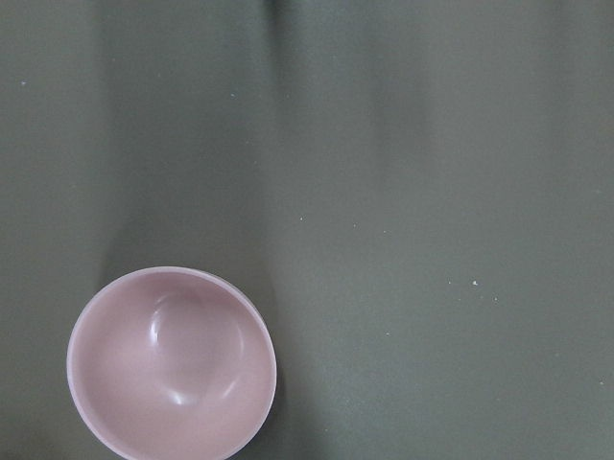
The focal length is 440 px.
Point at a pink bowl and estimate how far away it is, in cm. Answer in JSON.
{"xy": [171, 368], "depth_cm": 33.2}
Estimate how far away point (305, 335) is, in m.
0.336
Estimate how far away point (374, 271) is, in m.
0.329
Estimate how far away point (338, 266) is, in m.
0.330
